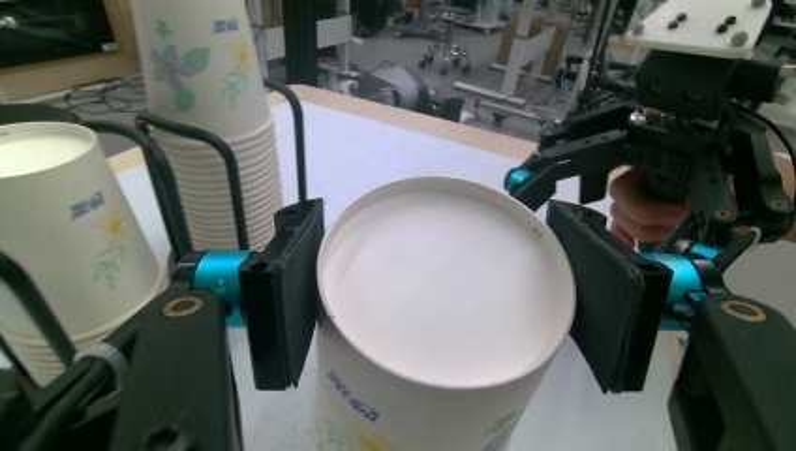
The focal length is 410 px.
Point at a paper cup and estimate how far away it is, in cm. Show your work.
Pixel: (445, 284)
Endpoints: (327, 313), (573, 313)
Size in the image = 573 - 327 = 246 px
Physical size: about 5.0 cm
Distance from the camera = focal length * physical size / size in the image = 410 * 5.0 / 246 = 8.3 cm
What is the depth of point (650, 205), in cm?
25.8
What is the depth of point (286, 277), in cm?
7.6
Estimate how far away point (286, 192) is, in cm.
40.4
